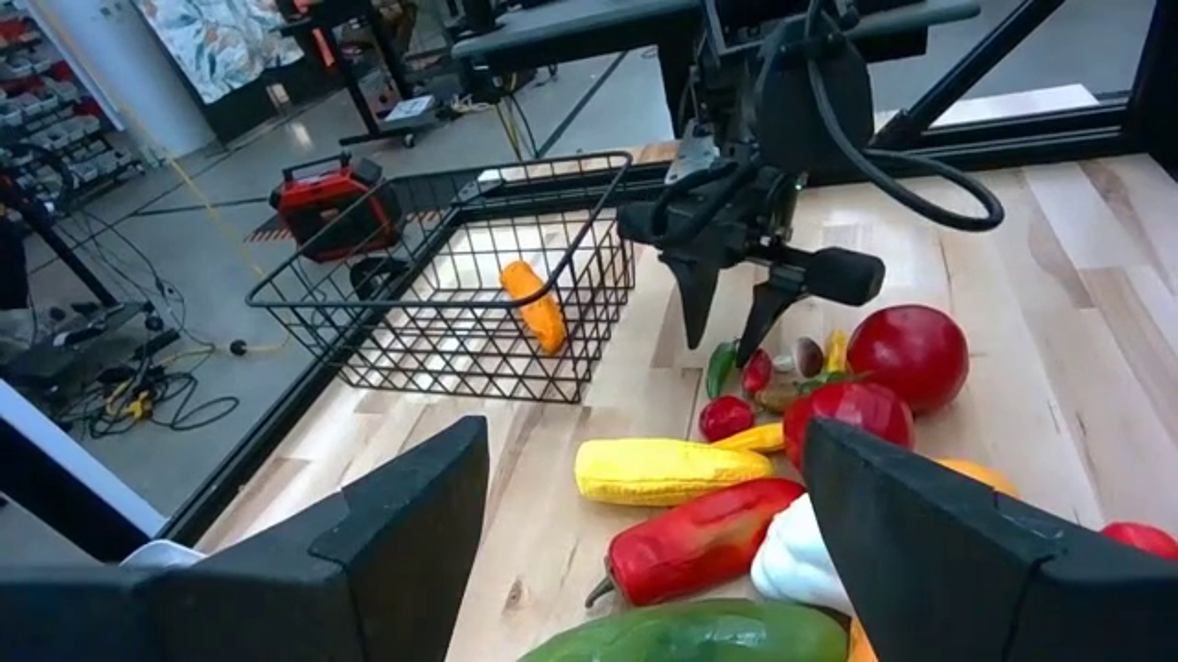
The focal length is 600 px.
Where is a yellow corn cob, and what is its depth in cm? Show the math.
Position in the image: (635, 471)
Edge pixels: (575, 471), (772, 471)
Size in pixels = 772 − 575 = 197 px
Real size ≈ 11.8 cm
Distance = focal length × real size ÷ size in pixels = 600 × 11.8 ÷ 197 = 35.9 cm
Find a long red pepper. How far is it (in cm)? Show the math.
Position in the image: (681, 552)
Edge pixels: (679, 506), (709, 585)
Size in pixels = √((709 − 679)² + (585 − 506)²) = 85 px
Real size ≈ 4.3 cm
Distance = focal length × real size ÷ size in pixels = 600 × 4.3 ÷ 85 = 30.4 cm
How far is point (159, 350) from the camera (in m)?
2.674
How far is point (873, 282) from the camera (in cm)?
36.3
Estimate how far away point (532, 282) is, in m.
0.569
